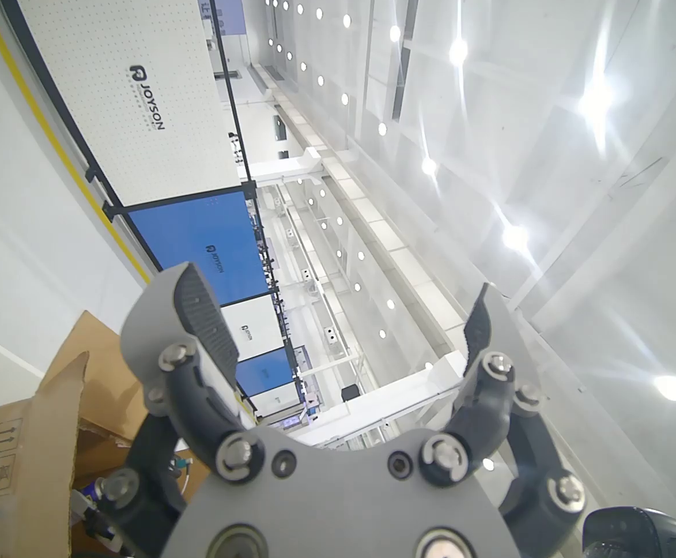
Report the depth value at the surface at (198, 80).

~173 centimeters.

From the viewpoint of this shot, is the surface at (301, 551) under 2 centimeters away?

No.

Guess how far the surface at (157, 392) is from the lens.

~8 centimeters.

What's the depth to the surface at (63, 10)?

~127 centimeters.

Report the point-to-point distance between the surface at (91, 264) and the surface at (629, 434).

~677 centimeters.

